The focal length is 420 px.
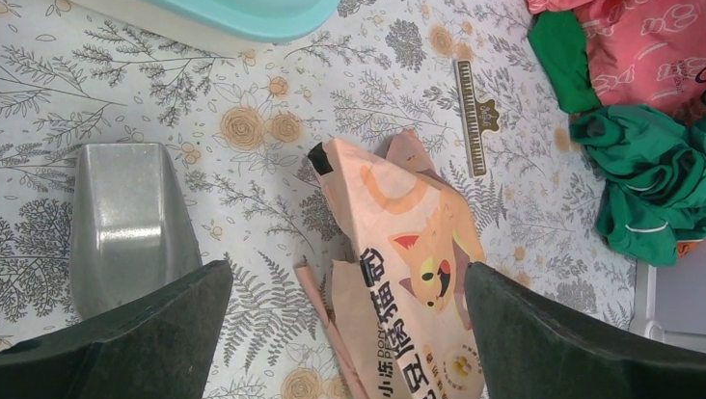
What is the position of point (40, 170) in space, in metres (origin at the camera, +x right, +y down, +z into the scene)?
(-0.215, -0.020, 0.284)

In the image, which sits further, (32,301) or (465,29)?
(465,29)

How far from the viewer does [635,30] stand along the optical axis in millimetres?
617

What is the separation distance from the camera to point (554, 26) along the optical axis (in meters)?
0.628

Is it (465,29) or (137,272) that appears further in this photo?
(465,29)

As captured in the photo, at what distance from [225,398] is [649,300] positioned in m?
0.708

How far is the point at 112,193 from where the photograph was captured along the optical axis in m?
0.288

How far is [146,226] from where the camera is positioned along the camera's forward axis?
30.9 cm

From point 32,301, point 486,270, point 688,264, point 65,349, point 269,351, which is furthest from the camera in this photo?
point 688,264

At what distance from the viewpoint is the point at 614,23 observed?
0.610 metres

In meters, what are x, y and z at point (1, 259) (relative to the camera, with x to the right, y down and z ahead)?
(-0.229, 0.039, 0.266)

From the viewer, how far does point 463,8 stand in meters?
0.551

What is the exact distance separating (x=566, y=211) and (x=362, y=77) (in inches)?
15.24

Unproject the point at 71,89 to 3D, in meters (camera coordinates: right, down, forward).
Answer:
(-0.203, -0.080, 0.301)

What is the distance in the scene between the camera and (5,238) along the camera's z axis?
0.269 meters

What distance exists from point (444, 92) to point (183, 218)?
0.343 metres

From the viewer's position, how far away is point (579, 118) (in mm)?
668

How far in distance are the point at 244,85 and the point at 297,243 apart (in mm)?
149

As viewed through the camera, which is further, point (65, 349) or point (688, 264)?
point (688, 264)

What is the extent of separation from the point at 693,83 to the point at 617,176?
20.0 centimetres

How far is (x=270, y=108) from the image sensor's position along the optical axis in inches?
15.09

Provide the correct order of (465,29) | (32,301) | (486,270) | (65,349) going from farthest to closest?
(465,29), (32,301), (486,270), (65,349)

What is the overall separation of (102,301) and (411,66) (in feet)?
1.267
